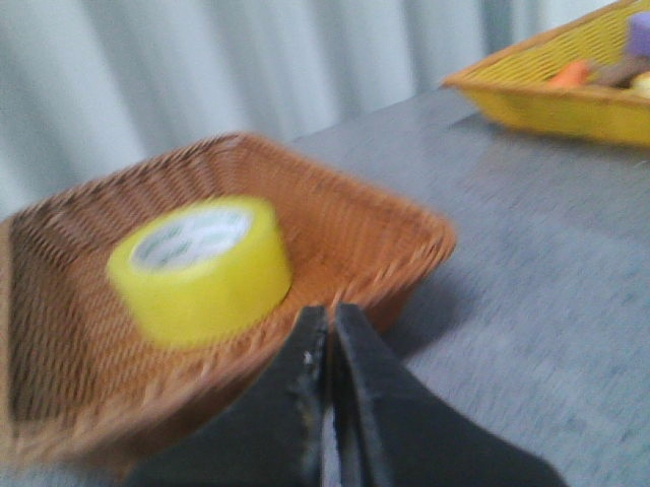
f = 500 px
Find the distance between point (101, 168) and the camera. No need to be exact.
62 cm

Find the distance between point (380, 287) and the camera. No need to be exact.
23 cm

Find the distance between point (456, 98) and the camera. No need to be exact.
67 cm

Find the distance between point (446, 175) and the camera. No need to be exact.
47 cm

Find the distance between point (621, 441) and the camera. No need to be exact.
21 cm

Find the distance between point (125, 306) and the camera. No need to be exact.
36 cm

